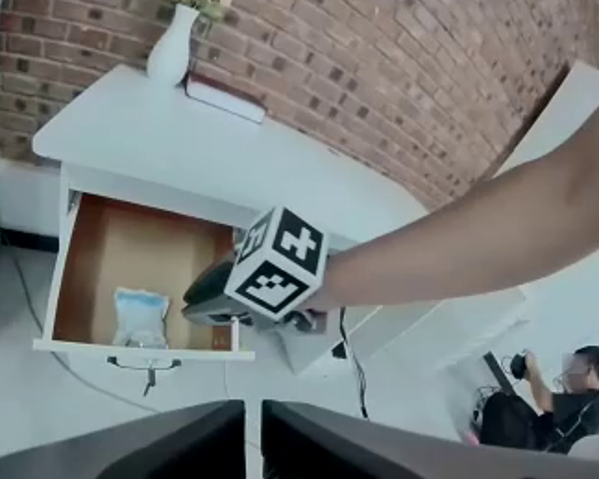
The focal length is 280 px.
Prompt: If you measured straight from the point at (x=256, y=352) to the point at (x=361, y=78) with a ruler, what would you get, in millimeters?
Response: Around 1213 millimeters

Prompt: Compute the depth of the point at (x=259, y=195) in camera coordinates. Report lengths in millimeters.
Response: Around 444 millimeters

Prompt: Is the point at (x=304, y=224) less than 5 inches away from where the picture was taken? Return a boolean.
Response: False

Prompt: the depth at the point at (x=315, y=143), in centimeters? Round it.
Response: Around 105 centimeters

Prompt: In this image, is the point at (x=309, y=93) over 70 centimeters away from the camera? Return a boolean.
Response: True

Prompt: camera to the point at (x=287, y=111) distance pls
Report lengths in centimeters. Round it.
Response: Around 101 centimeters

